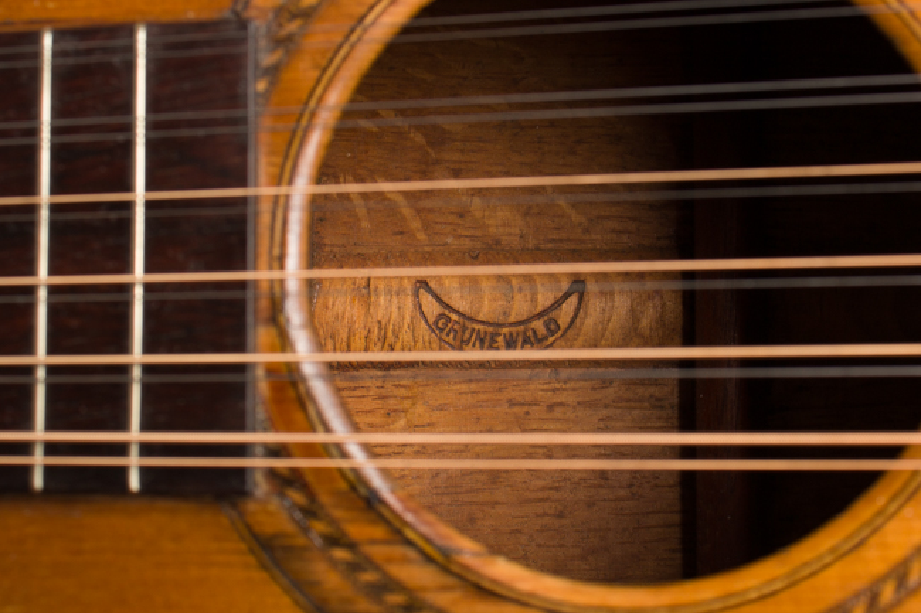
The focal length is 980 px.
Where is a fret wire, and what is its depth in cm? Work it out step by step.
Location: (136, 245)
Endpoints: (132, 491), (140, 24)
Apparent size = √((140 − 132)² + (491 − 24)²) = 467 px
Actual size ≈ 5.1 cm
Distance from the camera = focal length × actual size ÷ apparent size = 980 × 5.1 ÷ 467 = 10.7 cm
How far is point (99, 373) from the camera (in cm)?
10.4
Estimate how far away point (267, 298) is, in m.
0.10
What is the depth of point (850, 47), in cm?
14.7
